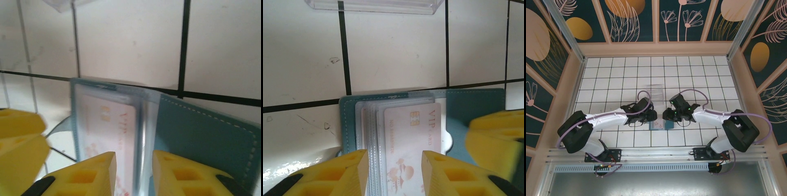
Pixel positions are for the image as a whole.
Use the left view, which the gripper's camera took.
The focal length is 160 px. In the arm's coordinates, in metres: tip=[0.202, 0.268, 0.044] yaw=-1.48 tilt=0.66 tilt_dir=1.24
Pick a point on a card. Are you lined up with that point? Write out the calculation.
Card: at (106, 127)
Where the gripper would land, going straight down: (154, 142)
Error right in the image ≈ -0.043 m
Error up in the image ≈ 0.003 m
Image right, in the arm's axes = (cos(yaw), sin(yaw)) = (cos(-1.48), sin(-1.48)) = (0.091, -0.996)
Image up, in the arm's axes = (-sin(yaw), cos(yaw)) = (0.996, 0.091)
Move = error right * image right + error up * image up = -0.043 * (0.091, -0.996) + 0.003 * (0.996, 0.091) = (-0.001, 0.043) m
Target = tip + move = (0.202, 0.268) + (-0.001, 0.043) = (0.201, 0.311) m
Length of the move = sqrt((-0.001)^2 + 0.043^2) = 0.043 m
Lined up (within 0.02 m)? 0.043 >= 0.02, so no
